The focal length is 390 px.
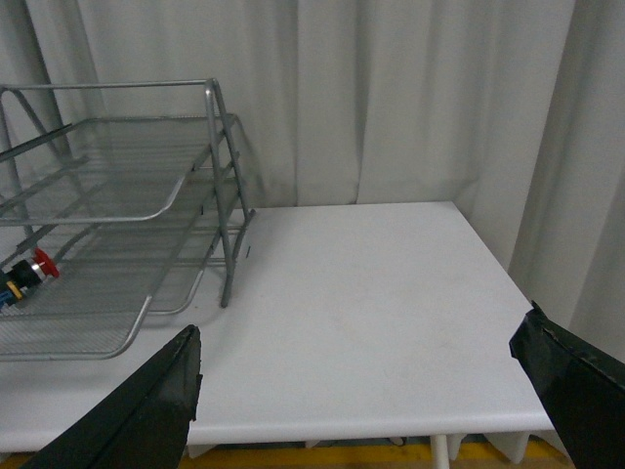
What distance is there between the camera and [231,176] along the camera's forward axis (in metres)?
0.714

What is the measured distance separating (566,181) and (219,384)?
2.225 feet

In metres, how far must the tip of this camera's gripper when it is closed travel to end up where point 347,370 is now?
0.346

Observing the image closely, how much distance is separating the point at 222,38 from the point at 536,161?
58.0 cm

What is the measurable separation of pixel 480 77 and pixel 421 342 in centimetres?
46.1

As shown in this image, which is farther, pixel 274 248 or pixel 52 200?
pixel 274 248

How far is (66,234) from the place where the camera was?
65.6 cm

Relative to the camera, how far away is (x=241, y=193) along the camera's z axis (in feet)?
2.201

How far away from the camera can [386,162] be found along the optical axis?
713 mm

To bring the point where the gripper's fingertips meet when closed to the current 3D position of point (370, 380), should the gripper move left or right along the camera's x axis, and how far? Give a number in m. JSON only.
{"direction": "right", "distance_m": 0.053}

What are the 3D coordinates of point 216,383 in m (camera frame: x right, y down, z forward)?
(-0.103, 0.154, 0.414)

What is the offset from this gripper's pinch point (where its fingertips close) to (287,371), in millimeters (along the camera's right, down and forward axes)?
(-36, 123, 324)

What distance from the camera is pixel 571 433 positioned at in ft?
0.271

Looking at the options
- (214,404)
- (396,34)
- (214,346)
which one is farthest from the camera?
(396,34)

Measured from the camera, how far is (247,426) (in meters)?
0.368

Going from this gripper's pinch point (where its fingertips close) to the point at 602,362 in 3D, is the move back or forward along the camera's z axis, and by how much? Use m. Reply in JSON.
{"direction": "back", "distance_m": 0.024}

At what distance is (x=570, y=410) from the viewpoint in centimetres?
8.2

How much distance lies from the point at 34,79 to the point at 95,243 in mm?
280

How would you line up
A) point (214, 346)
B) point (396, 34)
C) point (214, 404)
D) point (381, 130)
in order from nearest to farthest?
point (214, 404)
point (214, 346)
point (396, 34)
point (381, 130)

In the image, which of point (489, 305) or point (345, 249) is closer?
point (489, 305)

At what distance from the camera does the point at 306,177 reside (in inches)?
28.60

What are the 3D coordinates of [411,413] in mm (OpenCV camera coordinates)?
(96, 169, 375)

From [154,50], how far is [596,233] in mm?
794

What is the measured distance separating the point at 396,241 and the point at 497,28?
0.367 meters

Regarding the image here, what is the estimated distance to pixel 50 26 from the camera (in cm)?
57.3

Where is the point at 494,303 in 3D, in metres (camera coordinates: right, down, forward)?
(0.241, 0.085, 0.513)
